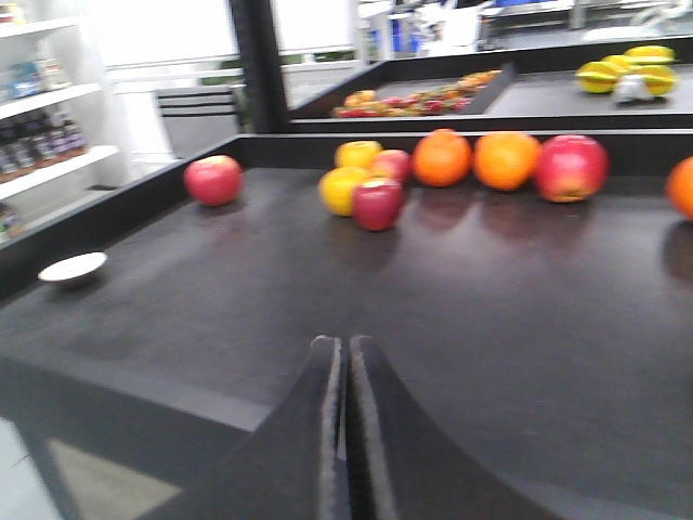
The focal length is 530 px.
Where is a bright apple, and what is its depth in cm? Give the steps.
Pixel: (571, 172)
Edge pixels: (571, 135), (571, 200)
Apparent span = 200 − 135 = 65 px
Real span ≈ 9.3 cm
Depth = focal length × real span / apparent span = 530 × 9.3 / 65 = 75.8 cm
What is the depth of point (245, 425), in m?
0.376
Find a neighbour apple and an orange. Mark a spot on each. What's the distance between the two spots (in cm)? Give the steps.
Neighbour apple: pixel (379, 197), depth ≈ 77.3 cm
Orange: pixel (506, 156), depth ≈ 83.2 cm
Difference in the image plane ≈ 21.2 cm
Depth difference = 83.2 − 77.3 = 5.9 cm
Total distance = √(difference in the image plane² + depth difference²) = √(21.2² + 5.9²) = 22.0 cm
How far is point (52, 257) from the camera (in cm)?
82.6
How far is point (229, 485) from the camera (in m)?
0.064
